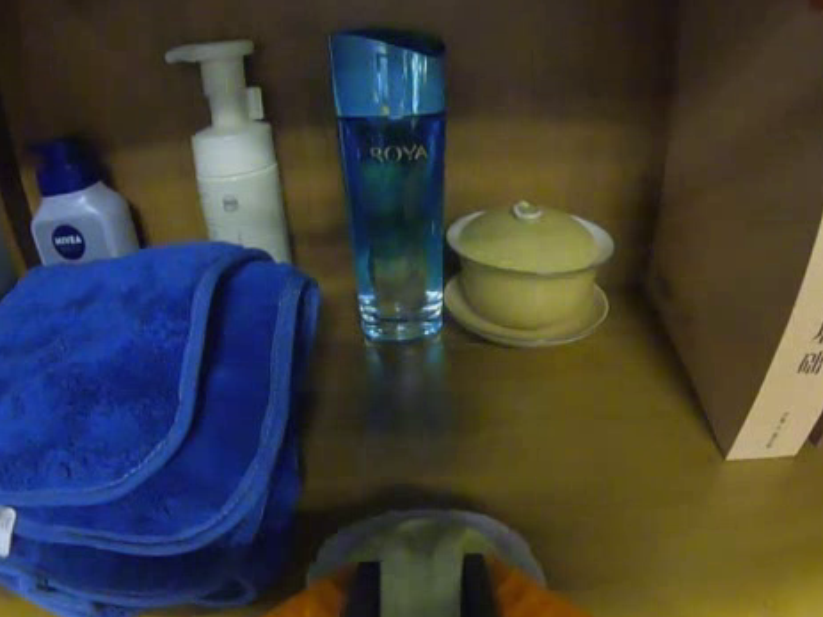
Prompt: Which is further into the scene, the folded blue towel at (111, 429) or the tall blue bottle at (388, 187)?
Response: The tall blue bottle, by depth.

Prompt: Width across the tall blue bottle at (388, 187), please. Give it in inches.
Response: Maybe 1.9in.

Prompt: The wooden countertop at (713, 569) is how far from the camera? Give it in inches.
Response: 7.5in or so.

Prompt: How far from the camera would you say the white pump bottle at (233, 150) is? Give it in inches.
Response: Looks like 11.6in.

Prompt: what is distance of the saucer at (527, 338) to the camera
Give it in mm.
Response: Roughly 315mm.

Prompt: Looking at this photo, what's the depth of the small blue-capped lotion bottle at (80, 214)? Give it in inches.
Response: It's about 12.1in away.

